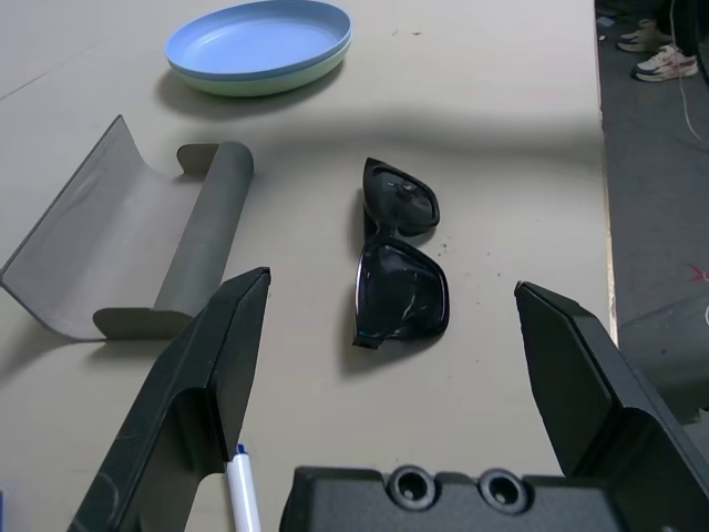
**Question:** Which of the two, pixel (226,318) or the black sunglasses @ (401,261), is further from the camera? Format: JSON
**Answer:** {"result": "black sunglasses @ (401,261)"}

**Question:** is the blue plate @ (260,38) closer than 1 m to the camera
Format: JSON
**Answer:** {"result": true}

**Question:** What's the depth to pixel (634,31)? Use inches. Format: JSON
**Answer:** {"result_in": 81.8}

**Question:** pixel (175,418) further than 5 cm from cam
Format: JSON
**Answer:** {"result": true}

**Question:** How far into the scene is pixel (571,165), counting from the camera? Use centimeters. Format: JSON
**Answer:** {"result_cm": 32.2}

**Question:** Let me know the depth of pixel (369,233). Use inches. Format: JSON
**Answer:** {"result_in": 10.7}

